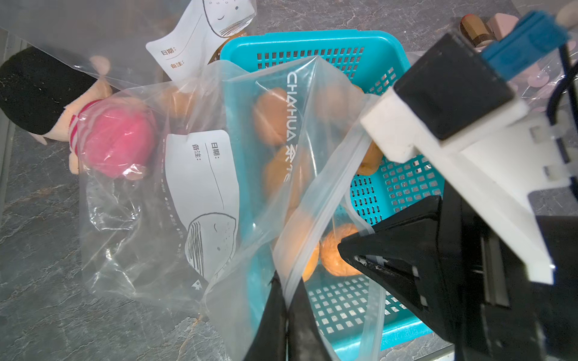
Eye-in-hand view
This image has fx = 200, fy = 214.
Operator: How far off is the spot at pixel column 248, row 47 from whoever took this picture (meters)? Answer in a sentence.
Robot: The spot at pixel column 248, row 47 has a depth from the camera of 0.270 m.
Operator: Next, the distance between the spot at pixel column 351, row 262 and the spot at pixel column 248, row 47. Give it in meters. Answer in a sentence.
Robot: Between the spot at pixel column 351, row 262 and the spot at pixel column 248, row 47, the distance is 0.270 m.
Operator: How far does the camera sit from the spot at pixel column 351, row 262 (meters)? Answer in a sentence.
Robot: Along the camera's viewing axis, the spot at pixel column 351, row 262 is 0.158 m out.
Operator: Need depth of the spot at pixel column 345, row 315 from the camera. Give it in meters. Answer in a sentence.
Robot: Measured from the camera, the spot at pixel column 345, row 315 is 0.215 m away.
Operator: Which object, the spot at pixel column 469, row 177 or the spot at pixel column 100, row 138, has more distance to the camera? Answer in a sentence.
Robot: Of the spot at pixel column 469, row 177 and the spot at pixel column 100, row 138, the one farther from the camera is the spot at pixel column 100, row 138.
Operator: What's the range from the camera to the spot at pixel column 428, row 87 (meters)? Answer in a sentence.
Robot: The distance between the lens and the spot at pixel column 428, row 87 is 0.075 m.
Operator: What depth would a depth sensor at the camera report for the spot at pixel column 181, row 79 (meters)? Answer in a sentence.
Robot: Seen from the camera, the spot at pixel column 181, row 79 lies at a depth of 0.256 m.
